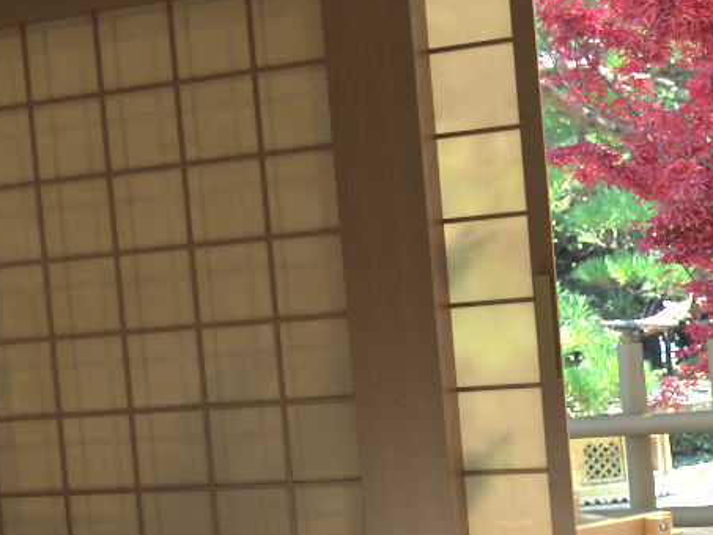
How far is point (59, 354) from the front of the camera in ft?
14.5

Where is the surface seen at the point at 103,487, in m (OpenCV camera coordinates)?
(-0.81, 0.70, 4.37)

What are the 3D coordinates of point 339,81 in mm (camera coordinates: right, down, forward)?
(-52, -532, 4035)

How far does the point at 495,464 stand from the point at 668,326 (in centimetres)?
612

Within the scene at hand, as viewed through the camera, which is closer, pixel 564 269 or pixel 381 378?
pixel 381 378

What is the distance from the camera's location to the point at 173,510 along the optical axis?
14.1 feet

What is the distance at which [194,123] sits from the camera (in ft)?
14.0

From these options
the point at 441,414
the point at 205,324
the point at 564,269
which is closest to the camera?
the point at 441,414

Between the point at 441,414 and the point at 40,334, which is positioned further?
the point at 40,334

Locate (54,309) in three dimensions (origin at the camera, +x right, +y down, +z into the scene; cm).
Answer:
(-97, 13, 441)

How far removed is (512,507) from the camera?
13.5ft

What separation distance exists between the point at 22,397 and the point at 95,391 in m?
0.26

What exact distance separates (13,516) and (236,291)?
1082 millimetres

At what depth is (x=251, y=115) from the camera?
421 centimetres

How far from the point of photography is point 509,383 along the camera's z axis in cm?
412

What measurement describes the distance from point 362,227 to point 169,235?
0.65 meters

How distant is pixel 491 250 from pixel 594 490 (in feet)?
20.5

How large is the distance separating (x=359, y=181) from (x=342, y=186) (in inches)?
2.1

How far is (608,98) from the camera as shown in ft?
32.9

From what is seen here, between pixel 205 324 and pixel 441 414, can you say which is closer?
pixel 441 414

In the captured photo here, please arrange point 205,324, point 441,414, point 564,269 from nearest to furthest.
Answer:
point 441,414 < point 205,324 < point 564,269

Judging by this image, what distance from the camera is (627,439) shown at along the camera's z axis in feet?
21.6

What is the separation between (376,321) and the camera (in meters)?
4.02
